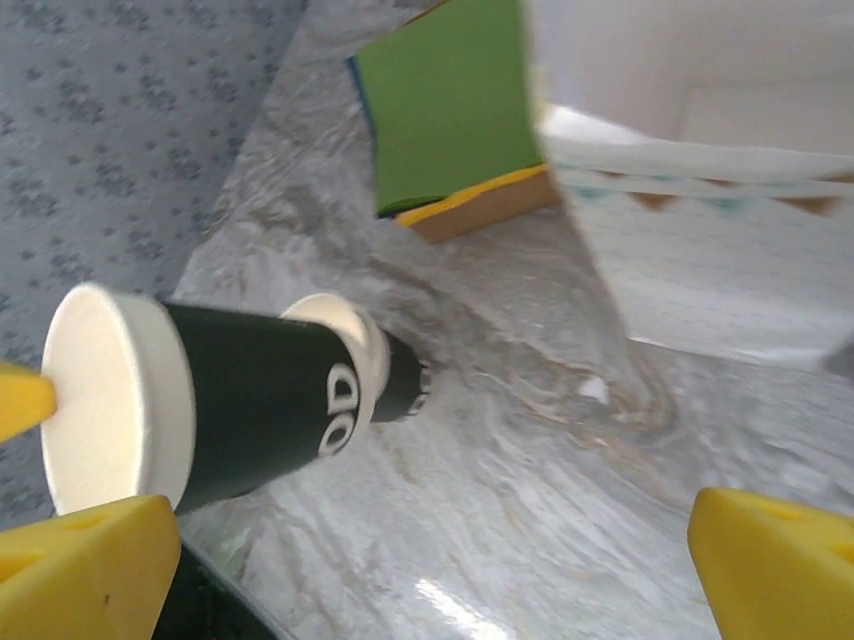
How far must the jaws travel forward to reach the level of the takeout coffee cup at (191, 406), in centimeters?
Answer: 6.2cm
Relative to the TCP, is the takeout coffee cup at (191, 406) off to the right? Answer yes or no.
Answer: No
